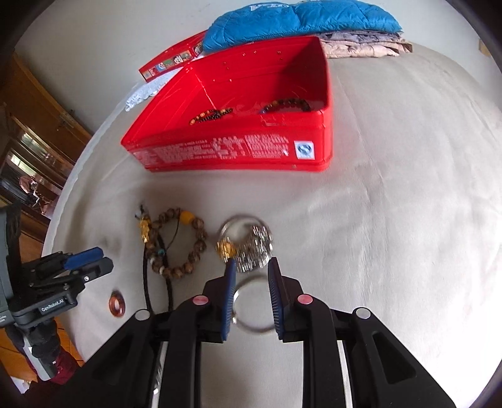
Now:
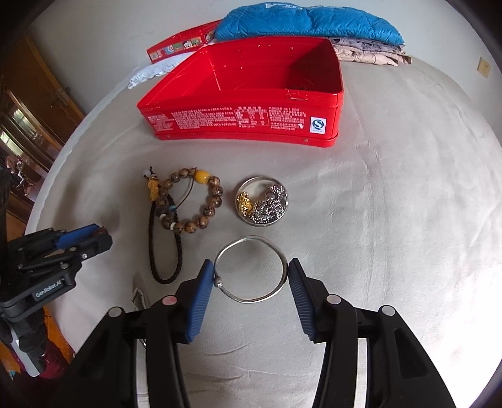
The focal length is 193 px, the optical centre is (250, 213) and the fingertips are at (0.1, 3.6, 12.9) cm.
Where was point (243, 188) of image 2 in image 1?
[226, 230]
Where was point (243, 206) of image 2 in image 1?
[224, 253]
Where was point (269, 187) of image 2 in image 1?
[252, 229]
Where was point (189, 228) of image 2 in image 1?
[176, 274]
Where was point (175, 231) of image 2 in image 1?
[164, 276]
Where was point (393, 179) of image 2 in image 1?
[399, 204]
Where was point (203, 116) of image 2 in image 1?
[182, 151]
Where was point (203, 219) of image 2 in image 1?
[188, 266]
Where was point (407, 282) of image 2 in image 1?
[405, 328]
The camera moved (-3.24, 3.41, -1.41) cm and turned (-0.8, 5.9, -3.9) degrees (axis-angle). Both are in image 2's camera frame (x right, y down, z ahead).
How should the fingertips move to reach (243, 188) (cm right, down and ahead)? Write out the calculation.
In image 1: (226, 230)
Lens distortion: small
With the camera's turn undone = (226, 230) rotated by (0.8, -5.9, 3.9) degrees = (204, 225)
Shift in x = 204 − 243 = -39 px
Pixels from centre = 204 − 250 = -46 px
Depth = (focal length × move right − pixels from centre × move ahead) ÷ shift = (193 × (-3.24) − (-46) × (-1.41)) ÷ (-39) = (-625.32 − 64.86) ÷ (-39) = -690.18 ÷ (-39) = 17.7 cm
Right of the camera = (x − centre x) × depth ÷ focal length = (243 − 250) × 17.7 ÷ 193 = -0.6 cm
Down from the camera = (y − centre y) × depth ÷ focal length = (188 − 213) × 17.7 ÷ 193 = -2.3 cm
Offset = (right, down, depth) − fingertips = (-0.6, -2.3, 17.7) − (0.1, 3.6, 12.9) = (-0.7, -5.9, 4.8) cm
Between the fingers? no
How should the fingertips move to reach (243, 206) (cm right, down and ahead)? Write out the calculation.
In image 1: (224, 253)
Lens distortion: small
With the camera's turn undone = (224, 253) rotated by (0.8, -5.9, 3.9) degrees = (201, 248)
Shift in x = 201 − 243 = -42 px
Pixels from centre = 201 − 250 = -49 px
Depth = (focal length × move right − pixels from centre × move ahead) ÷ shift = (193 × (-3.24) − (-49) × (-1.41)) ÷ (-42) = (-625.32 − 69.09) ÷ (-42) = -694.41 ÷ (-42) = 16.5 cm
Right of the camera = (x − centre x) × depth ÷ focal length = (243 − 250) × 16.5 ÷ 193 = -0.6 cm
Down from the camera = (y − centre y) × depth ÷ focal length = (206 − 213) × 16.5 ÷ 193 = -0.6 cm
Offset = (right, down, depth) − fingertips = (-0.6, -0.6, 16.5) − (0.1, 3.6, 12.9) = (-0.7, -4.2, 3.6) cm
Between the fingers? no
